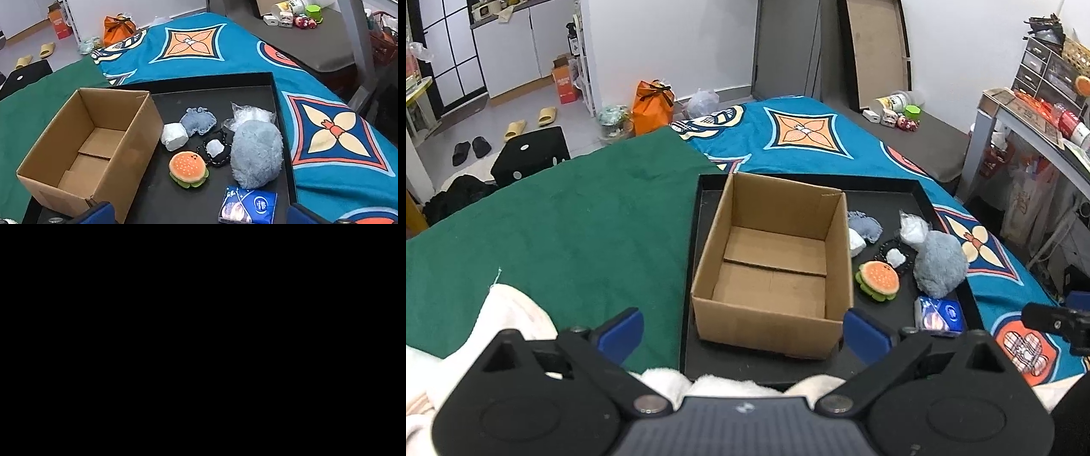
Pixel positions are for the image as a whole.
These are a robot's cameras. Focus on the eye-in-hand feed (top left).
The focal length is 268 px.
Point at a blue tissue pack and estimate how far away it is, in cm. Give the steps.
Pixel: (248, 208)
Endpoints: (221, 203), (274, 212)
Apparent size = √((274 - 221)² + (212 - 203)²) = 54 px
True size ≈ 7.1 cm
Distance from the camera = focal length × true size / apparent size = 268 × 7.1 / 54 = 35.2 cm
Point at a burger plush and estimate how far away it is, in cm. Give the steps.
Pixel: (187, 169)
Endpoints: (180, 152), (195, 187)
Apparent size = √((195 - 180)² + (187 - 152)²) = 38 px
True size ≈ 5.7 cm
Distance from the camera = focal length × true size / apparent size = 268 × 5.7 / 38 = 40.2 cm
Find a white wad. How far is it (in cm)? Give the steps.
Pixel: (174, 135)
Endpoints: (161, 141), (185, 130)
Apparent size = √((185 - 161)² + (141 - 130)²) = 26 px
True size ≈ 4.3 cm
Distance from the camera = focal length × true size / apparent size = 268 × 4.3 / 26 = 44.3 cm
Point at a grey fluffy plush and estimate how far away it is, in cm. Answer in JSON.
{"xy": [257, 154], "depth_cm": 33.8}
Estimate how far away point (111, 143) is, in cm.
46.0
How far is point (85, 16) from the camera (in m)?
1.466
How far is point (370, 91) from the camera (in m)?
0.696
